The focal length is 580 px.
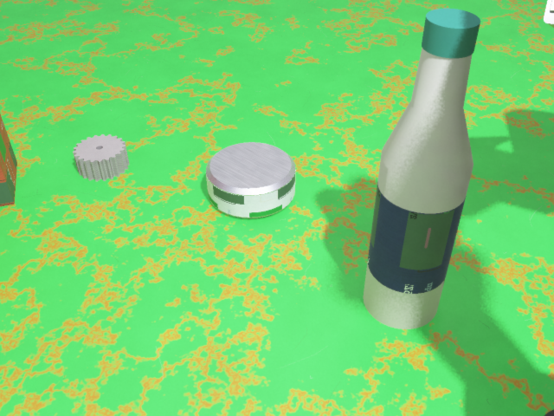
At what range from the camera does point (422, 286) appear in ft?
1.343

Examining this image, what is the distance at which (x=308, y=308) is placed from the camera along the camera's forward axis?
0.457 meters

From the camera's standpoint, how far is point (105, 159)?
1.897 ft

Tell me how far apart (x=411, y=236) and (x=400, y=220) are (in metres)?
0.014

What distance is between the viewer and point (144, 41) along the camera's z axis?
0.857m

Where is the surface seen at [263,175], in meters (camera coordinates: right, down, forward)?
(-0.012, -0.030, 0.536)

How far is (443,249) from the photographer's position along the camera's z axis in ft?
1.285

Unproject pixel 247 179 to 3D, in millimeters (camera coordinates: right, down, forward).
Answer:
(-27, -26, 531)

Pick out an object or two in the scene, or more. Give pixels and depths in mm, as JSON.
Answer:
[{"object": "bottle", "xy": [423, 179], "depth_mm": 352}, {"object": "can", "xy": [251, 179], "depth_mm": 531}, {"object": "gear", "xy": [101, 157], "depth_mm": 581}]

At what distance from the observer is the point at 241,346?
429mm

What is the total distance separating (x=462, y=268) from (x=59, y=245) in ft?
1.150

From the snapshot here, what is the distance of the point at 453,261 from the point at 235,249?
0.626ft

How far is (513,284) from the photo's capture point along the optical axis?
0.473 metres

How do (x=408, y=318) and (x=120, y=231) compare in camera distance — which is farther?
(x=120, y=231)

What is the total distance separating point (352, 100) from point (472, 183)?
7.97 inches

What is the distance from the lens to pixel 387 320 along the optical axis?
43.8 centimetres
